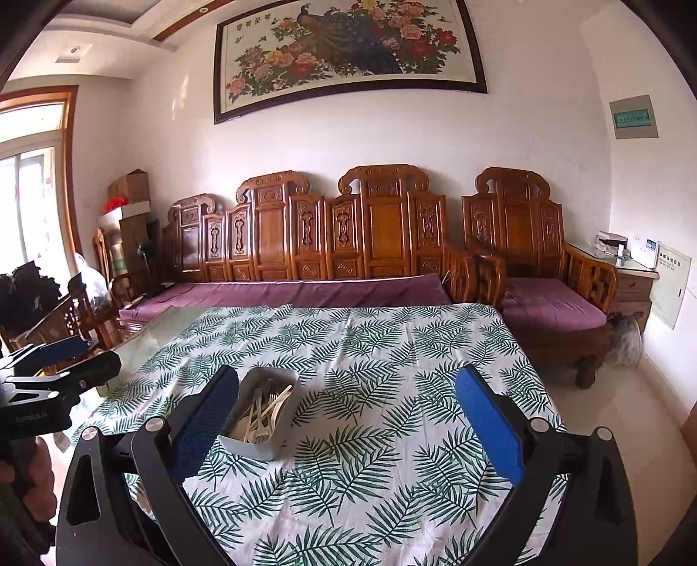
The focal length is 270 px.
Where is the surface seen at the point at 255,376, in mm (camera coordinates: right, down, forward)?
(-203, 185, 556)

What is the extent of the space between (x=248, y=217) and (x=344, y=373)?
1.374 m

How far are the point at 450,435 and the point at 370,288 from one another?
3.299ft

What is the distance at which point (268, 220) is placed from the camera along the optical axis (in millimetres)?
1593

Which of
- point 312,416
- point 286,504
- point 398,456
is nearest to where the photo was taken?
point 286,504

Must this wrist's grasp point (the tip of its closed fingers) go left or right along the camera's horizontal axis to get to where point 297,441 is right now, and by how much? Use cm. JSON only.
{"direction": "left", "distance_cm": 9.1}

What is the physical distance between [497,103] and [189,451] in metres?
1.871

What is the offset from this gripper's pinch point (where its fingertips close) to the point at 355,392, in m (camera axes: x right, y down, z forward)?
(0.017, 0.174, 0.420)

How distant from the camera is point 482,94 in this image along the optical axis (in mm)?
1123

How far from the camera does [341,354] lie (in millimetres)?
682

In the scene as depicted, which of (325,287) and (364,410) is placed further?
(325,287)

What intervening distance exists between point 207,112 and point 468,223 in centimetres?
194.3

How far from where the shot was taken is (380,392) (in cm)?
53.8

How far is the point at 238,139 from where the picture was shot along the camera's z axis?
148.7 cm

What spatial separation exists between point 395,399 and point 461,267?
720 millimetres

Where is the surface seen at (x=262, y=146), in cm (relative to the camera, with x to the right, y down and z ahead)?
(-54.8, -95.7, 148.5)

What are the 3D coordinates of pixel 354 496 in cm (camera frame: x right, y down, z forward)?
(1.1, 30.6, 32.1)

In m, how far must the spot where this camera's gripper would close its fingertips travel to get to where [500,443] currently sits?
0.080

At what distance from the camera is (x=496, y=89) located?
1.084 m

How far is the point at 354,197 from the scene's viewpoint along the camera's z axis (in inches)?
58.14

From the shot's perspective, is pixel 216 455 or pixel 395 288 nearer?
pixel 216 455

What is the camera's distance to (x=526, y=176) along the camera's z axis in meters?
1.226

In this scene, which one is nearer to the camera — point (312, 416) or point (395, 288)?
point (312, 416)

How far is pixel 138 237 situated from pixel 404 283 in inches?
79.06

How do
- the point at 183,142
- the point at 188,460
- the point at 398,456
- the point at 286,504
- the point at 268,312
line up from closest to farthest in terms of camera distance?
the point at 188,460 → the point at 286,504 → the point at 398,456 → the point at 268,312 → the point at 183,142

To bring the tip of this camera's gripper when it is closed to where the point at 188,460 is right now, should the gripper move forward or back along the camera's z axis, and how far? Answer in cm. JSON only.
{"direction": "back", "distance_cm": 6.4}

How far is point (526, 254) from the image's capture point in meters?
1.316
